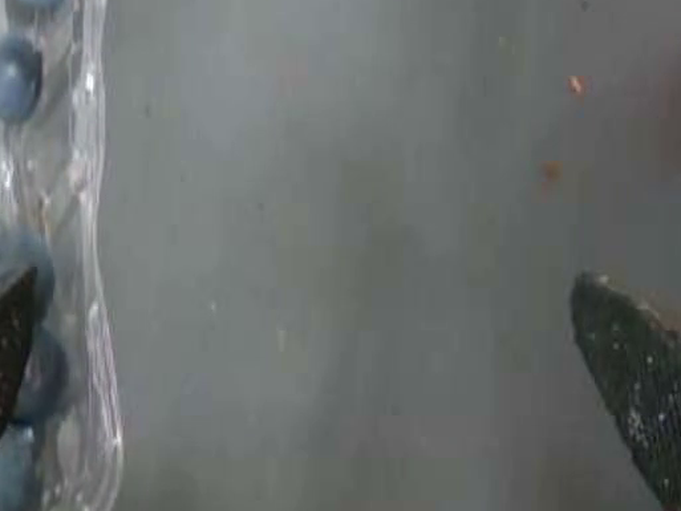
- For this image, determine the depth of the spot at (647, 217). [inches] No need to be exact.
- 10 in
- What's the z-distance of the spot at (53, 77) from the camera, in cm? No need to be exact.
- 20 cm
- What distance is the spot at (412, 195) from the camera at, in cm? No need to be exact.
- 23 cm
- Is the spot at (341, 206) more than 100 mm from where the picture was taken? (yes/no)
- Yes
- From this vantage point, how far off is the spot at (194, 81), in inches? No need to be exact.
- 9 in
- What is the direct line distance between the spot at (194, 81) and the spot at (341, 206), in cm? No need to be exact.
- 6 cm
